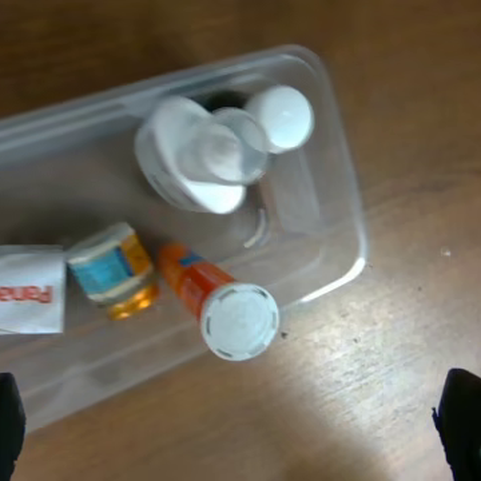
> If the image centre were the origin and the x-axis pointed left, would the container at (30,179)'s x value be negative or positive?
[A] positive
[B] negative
[A]
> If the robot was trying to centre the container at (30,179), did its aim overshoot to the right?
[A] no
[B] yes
[B]
